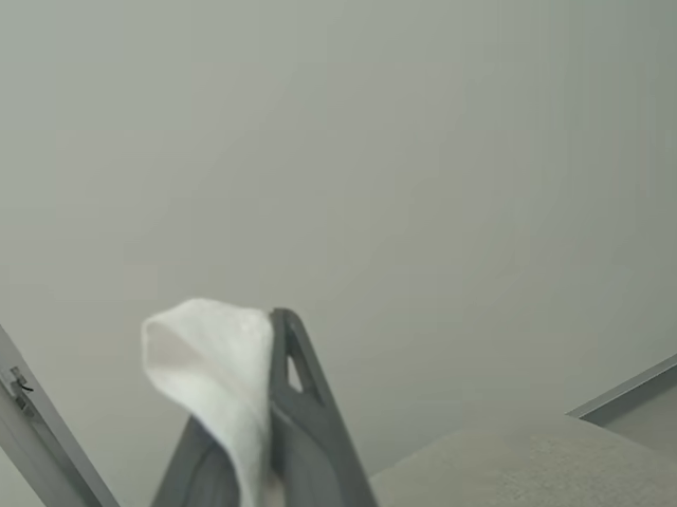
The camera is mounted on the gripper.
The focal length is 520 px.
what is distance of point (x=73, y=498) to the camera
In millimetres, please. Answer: 580 millimetres
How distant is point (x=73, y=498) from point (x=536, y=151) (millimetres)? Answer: 688 millimetres
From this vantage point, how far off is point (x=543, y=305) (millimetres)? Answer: 730 millimetres
